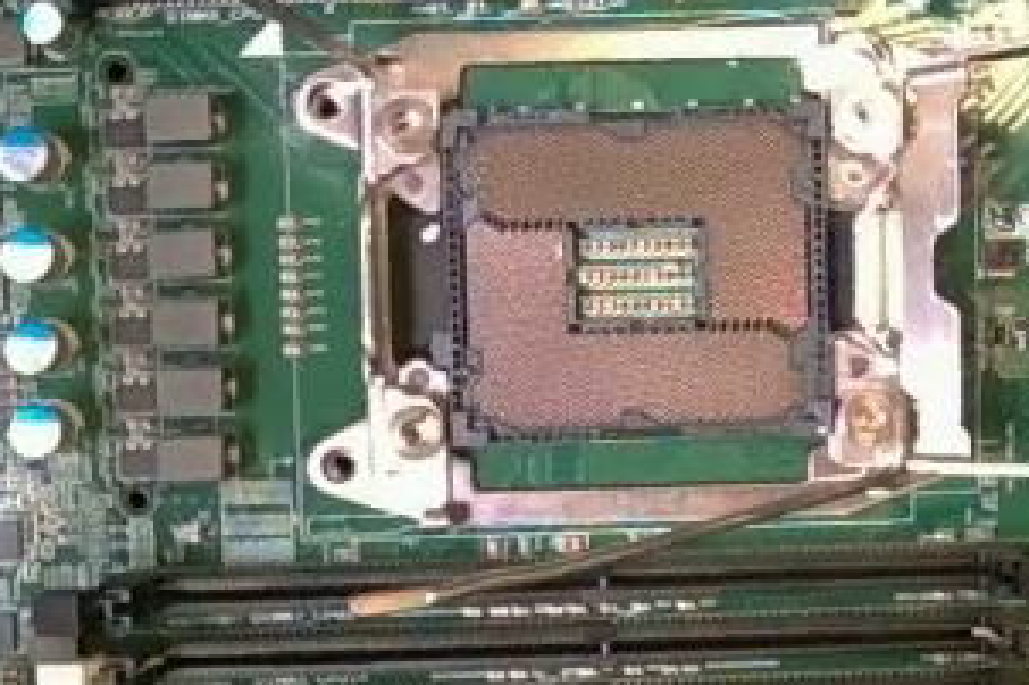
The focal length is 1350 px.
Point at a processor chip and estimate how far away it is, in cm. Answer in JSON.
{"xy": [642, 253], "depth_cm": 20.8}
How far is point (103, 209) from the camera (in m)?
0.208
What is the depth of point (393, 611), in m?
0.212
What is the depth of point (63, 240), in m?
0.206
